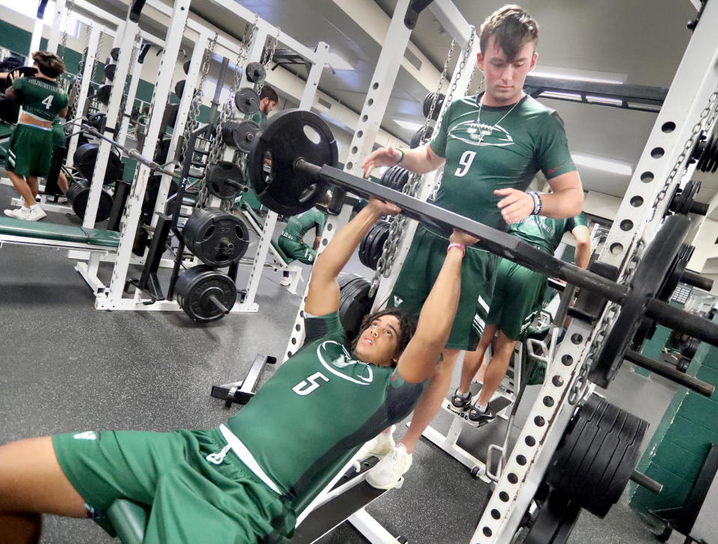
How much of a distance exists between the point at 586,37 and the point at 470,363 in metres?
3.56

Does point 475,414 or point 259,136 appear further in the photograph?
point 475,414

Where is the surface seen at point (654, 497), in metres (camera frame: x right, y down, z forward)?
(1.63, 1.25, 2.31)

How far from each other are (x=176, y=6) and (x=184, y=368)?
211cm

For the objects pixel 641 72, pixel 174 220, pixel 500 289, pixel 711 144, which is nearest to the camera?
pixel 711 144

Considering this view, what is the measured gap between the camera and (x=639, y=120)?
5.43m

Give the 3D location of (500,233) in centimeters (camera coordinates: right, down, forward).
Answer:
(29, -8, 85)

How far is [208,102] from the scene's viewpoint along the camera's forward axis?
29.5ft

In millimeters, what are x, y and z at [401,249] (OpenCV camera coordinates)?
(164, -87, 1622)

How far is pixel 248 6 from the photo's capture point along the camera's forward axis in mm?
5621

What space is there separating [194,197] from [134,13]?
140cm

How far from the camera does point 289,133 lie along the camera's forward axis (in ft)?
4.02

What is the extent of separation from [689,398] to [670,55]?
10.6 feet

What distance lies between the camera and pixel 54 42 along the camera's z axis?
473 centimetres

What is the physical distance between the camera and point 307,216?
3.98 meters

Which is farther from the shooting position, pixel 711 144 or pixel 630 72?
pixel 630 72

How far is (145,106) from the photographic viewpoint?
7.35m

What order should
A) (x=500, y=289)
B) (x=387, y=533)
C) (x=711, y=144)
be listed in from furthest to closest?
1. (x=500, y=289)
2. (x=387, y=533)
3. (x=711, y=144)

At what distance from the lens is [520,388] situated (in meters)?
1.98

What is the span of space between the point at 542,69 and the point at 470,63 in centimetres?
384

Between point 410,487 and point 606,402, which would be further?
point 410,487

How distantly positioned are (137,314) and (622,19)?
443 cm

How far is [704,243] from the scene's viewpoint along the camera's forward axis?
8.19m
